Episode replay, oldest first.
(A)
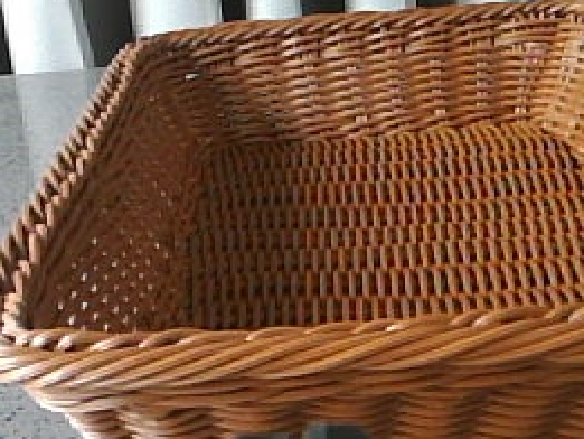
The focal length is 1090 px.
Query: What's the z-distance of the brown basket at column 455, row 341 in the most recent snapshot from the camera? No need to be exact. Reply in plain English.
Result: About 25 cm from the camera.
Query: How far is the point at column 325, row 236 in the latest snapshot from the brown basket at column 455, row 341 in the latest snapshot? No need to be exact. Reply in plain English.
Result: Just about 20 cm.
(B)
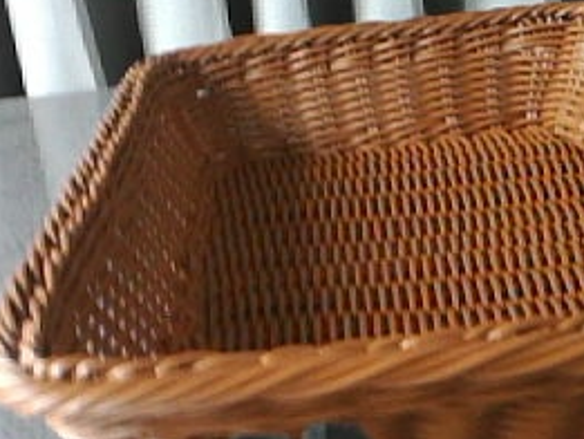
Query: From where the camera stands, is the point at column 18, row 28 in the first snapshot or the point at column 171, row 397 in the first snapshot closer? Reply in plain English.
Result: The point at column 171, row 397 in the first snapshot sits closer.
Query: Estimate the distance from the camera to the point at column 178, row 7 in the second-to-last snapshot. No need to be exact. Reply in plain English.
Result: It's 77 cm away.
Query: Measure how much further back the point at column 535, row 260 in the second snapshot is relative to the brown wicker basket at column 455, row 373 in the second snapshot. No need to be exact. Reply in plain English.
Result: Estimated 17 cm.
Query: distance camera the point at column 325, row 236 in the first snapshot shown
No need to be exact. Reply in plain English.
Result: Its depth is about 44 cm.
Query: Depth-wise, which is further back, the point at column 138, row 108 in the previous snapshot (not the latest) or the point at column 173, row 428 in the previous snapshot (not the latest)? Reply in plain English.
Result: The point at column 138, row 108 in the previous snapshot (not the latest) is the more distant one.
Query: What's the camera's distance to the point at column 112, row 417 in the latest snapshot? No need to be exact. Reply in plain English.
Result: It's 25 cm away.
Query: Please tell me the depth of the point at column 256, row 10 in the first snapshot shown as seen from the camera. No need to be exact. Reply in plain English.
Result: The camera is 77 cm from the point at column 256, row 10 in the first snapshot shown.
